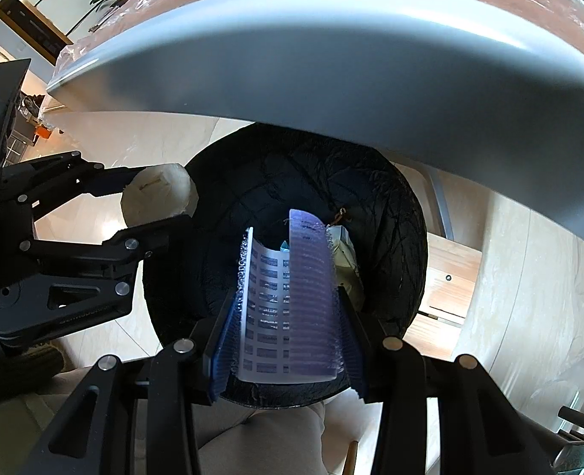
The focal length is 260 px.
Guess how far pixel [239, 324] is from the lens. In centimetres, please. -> Around 9.2 cm
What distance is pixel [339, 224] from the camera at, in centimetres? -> Around 32.4 cm
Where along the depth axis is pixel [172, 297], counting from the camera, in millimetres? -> Around 232 mm
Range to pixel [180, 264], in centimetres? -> Around 25.5 cm
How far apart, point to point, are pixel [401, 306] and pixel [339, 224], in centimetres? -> Around 16.7 cm
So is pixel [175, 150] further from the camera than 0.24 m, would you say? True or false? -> True
